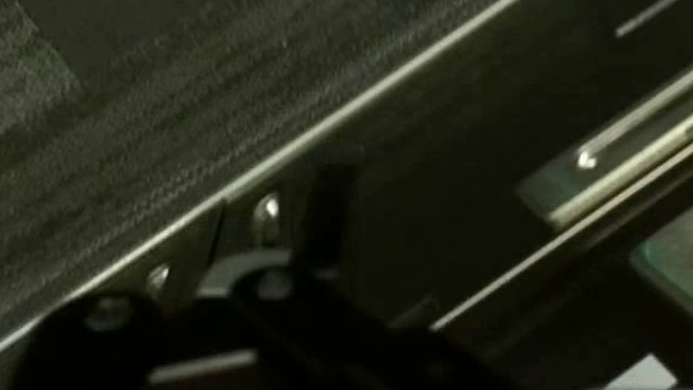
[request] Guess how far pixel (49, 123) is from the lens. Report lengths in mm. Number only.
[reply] 1066
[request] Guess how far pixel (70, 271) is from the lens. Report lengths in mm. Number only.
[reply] 1106
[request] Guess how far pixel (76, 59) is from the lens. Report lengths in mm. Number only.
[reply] 1051
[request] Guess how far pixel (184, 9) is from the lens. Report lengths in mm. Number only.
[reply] 1044
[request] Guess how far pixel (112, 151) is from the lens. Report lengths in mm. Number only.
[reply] 1076
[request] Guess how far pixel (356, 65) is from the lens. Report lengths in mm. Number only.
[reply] 1067
